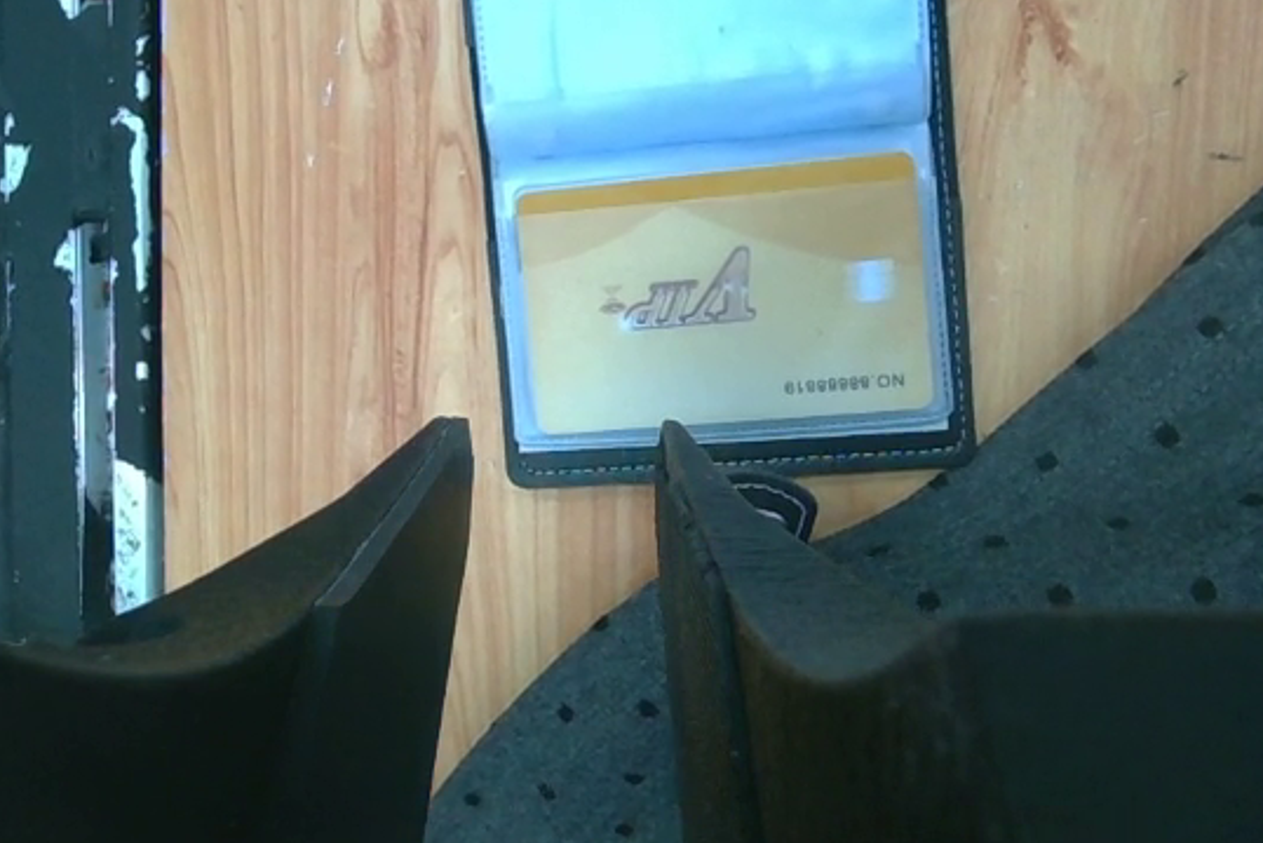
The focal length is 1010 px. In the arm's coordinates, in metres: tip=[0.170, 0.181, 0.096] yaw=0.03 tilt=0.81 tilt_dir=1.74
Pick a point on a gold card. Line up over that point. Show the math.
Gold card: at (724, 306)
Where the gripper would land: (615, 379)
Offset right in the picture ≈ 0.023 m
Offset up in the picture ≈ 0.016 m
Picture right, in the arm's axes = (cos(yaw), sin(yaw)) = (cos(0.03), sin(0.03)) = (1.000, 0.030)
Picture up, in the arm's axes = (-sin(yaw), cos(yaw)) = (-0.030, 1.000)
Move = offset right · picture right + offset up · picture up = 0.023 · (1.000, 0.030) + 0.016 · (-0.030, 1.000) = (0.023, 0.017) m
Goal = tip + move = (0.170, 0.181) + (0.023, 0.017) = (0.193, 0.198) m
Distance to move = √(0.023² + 0.017²) = 0.029 m
Lined up before the move (within 0.02 m)? 0.029 ≥ 0.02, so no
